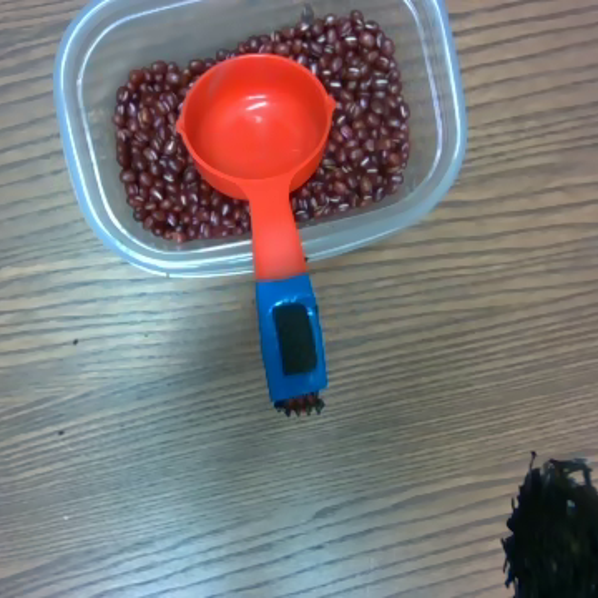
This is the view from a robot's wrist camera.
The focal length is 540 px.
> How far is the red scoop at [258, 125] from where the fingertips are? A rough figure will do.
Looks like 8 in.
